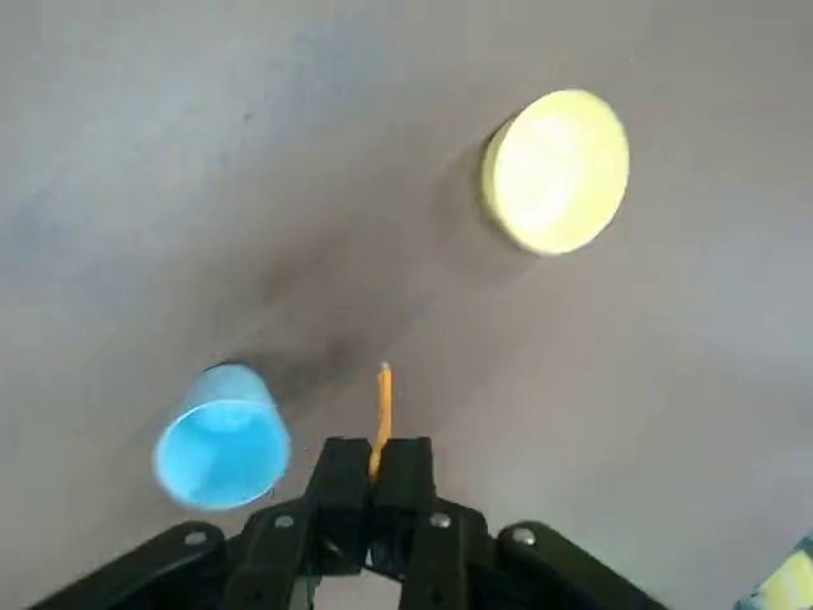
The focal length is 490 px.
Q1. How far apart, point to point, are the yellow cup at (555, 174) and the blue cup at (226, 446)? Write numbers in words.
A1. thirty-four centimetres

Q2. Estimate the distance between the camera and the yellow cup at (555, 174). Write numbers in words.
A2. forty-two centimetres

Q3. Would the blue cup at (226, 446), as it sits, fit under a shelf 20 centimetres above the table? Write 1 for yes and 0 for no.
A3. 1

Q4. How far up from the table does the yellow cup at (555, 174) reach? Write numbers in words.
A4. five centimetres

